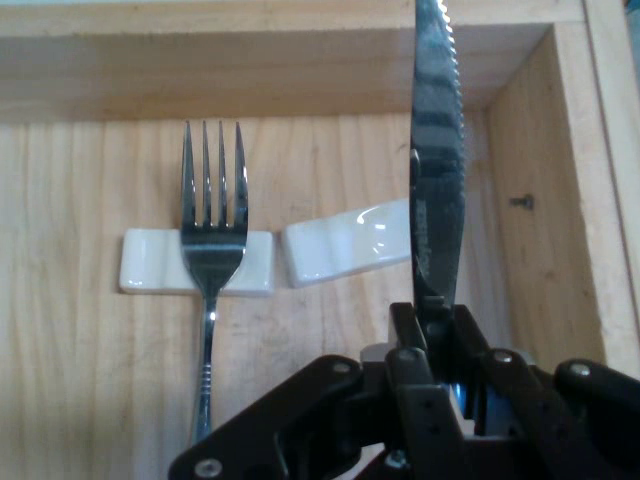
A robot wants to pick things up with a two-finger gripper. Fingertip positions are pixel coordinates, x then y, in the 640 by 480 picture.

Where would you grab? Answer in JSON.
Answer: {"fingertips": [[105, 272], [271, 215]]}

